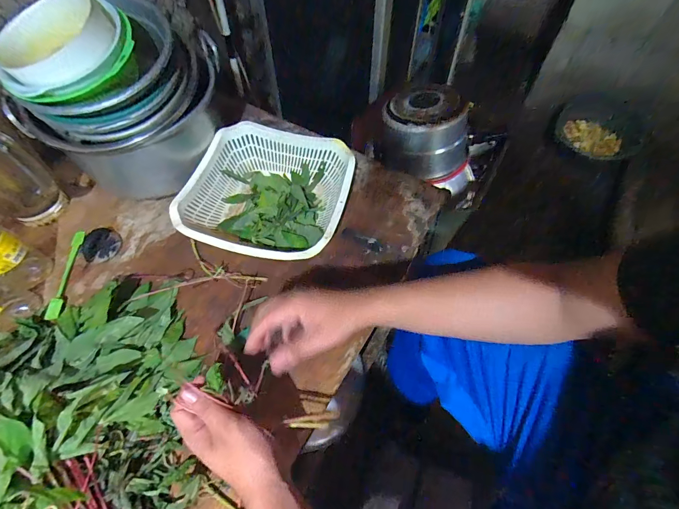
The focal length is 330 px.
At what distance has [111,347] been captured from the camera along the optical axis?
1.570ft

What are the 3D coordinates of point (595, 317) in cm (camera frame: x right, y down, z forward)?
(28.4, 7.0, 36.9)

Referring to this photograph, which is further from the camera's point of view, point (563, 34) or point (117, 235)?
point (563, 34)

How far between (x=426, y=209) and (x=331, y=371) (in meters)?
0.375

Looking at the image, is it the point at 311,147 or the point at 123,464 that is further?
the point at 311,147

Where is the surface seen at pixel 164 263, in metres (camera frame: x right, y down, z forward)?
(-0.323, 0.016, 0.617)

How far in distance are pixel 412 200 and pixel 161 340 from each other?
1.730 ft

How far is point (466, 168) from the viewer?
101.0 centimetres

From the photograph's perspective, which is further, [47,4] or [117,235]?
[117,235]

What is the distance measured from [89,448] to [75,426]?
3.1cm

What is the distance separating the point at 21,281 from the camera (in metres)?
0.574

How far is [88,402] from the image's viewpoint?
41.5cm

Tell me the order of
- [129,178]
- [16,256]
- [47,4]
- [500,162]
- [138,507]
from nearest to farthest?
[138,507] < [47,4] < [16,256] < [129,178] < [500,162]

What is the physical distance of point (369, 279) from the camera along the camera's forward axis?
62.2cm

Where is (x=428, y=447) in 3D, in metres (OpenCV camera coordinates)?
(0.217, 0.472, 0.817)

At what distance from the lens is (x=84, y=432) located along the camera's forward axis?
1.291 ft

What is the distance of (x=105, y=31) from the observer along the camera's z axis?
1.545 ft

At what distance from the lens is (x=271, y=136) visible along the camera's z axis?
2.240ft

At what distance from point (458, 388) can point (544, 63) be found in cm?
147.5

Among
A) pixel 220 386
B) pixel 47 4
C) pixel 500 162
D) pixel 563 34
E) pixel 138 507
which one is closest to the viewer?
pixel 220 386

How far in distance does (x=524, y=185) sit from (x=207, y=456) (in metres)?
1.196

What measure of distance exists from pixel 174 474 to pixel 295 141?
0.585 m

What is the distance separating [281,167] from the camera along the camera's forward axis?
0.709 metres
